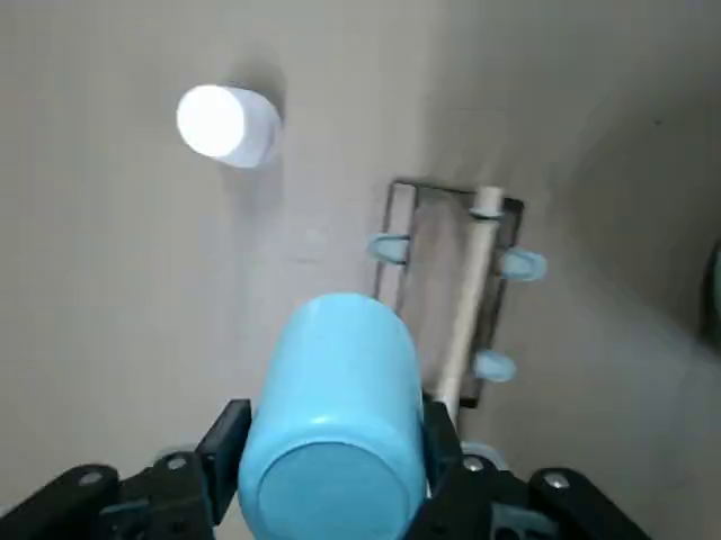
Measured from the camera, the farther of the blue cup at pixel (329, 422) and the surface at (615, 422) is the surface at (615, 422).
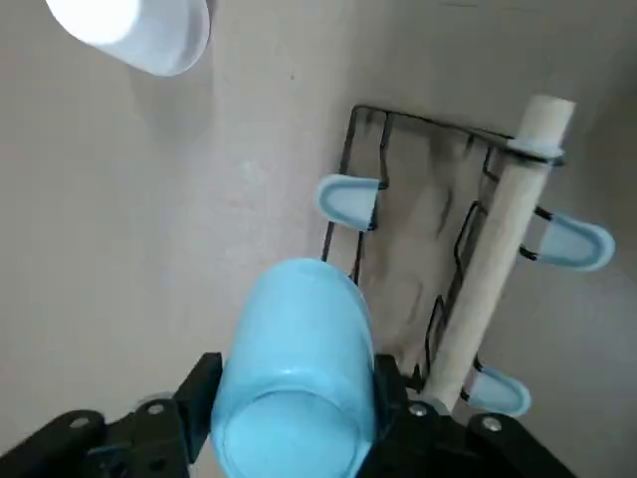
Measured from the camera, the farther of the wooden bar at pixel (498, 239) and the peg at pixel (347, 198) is the peg.
